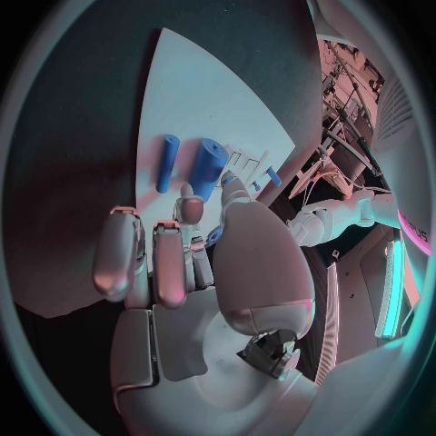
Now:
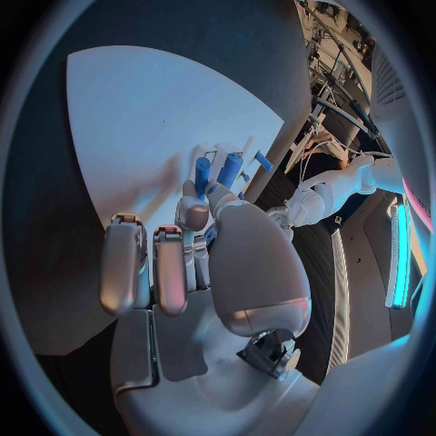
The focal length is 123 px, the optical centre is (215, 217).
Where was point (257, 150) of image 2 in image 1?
[269, 165]
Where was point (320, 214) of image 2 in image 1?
[319, 238]
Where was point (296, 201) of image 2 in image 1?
[298, 221]
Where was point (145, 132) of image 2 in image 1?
[196, 118]
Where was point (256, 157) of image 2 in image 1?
[268, 171]
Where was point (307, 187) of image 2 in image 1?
[309, 211]
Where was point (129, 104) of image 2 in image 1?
[192, 91]
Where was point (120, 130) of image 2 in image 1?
[180, 108]
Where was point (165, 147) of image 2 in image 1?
[206, 136]
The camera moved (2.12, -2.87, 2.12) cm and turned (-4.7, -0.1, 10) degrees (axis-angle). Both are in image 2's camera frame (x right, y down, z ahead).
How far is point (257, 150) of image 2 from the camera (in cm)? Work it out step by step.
Same point in image 1: (269, 165)
Lens distortion: too large to triangulate
Estimated depth ≈ 24.3 cm
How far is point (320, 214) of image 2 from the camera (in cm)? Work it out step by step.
Same point in image 1: (319, 238)
Lens distortion: too large to triangulate
Estimated depth ≈ 28.4 cm
